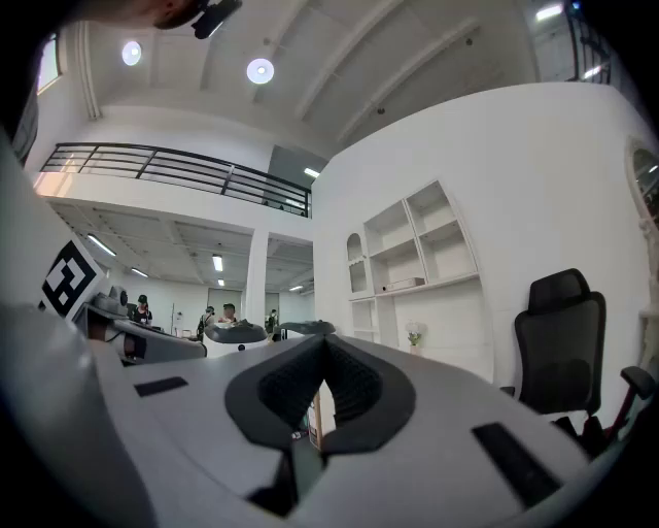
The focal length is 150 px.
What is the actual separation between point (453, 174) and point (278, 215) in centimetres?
234.9

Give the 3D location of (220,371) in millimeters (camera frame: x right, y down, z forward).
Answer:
(-45, 48, 50)

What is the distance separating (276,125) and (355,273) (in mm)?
4443

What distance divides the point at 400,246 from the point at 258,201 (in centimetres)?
258.9

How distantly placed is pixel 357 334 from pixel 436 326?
64.0 cm

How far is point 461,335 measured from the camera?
77.6 cm

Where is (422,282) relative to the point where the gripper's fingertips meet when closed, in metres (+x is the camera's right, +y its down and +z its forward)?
(0.658, 0.099, 0.860)

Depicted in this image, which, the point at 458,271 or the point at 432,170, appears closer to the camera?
the point at 458,271

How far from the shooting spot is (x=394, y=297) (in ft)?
4.196

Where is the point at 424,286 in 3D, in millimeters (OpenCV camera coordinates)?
(588, 159, 849)

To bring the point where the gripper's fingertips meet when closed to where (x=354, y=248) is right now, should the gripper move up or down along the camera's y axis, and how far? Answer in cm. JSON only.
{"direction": "up", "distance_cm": 16.2}

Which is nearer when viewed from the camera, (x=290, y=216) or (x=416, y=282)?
(x=416, y=282)

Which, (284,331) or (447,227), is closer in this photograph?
(447,227)

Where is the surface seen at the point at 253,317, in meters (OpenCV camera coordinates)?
(-0.942, 0.731, 1.822)

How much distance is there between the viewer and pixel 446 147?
960 millimetres

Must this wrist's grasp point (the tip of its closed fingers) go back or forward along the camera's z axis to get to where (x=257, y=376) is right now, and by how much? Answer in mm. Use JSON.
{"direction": "back", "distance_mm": 54}

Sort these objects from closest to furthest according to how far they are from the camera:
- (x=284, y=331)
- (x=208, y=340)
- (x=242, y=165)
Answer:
(x=208, y=340) < (x=284, y=331) < (x=242, y=165)

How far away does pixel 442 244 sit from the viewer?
0.990 m

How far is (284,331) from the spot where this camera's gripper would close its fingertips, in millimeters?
1662

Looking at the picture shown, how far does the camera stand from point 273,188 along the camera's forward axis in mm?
3000

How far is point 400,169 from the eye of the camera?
136.9 cm

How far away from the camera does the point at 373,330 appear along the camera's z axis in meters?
1.113

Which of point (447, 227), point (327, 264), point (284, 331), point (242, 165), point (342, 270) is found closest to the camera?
point (447, 227)

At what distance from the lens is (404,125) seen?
133.8cm

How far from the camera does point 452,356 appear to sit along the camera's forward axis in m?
0.786

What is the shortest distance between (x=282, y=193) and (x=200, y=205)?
1.718 meters

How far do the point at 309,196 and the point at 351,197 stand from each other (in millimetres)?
1584
